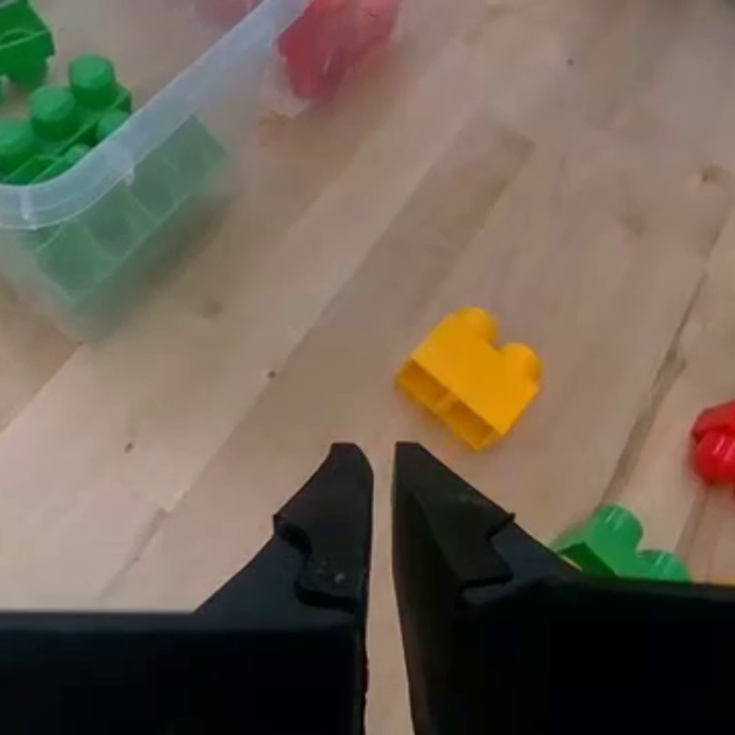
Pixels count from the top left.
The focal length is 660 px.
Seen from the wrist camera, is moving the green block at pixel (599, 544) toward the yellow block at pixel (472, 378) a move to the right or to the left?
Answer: Left.
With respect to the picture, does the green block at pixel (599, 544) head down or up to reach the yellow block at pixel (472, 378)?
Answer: Up.
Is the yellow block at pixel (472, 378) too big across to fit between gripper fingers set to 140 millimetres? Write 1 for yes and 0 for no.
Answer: 0
